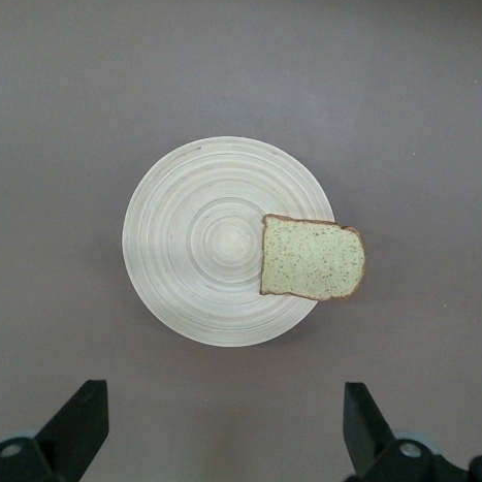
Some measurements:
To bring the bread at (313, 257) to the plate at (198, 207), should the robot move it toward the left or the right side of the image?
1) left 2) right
1
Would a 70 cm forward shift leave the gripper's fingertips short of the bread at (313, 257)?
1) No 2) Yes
1
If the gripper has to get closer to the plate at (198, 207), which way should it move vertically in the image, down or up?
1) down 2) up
2
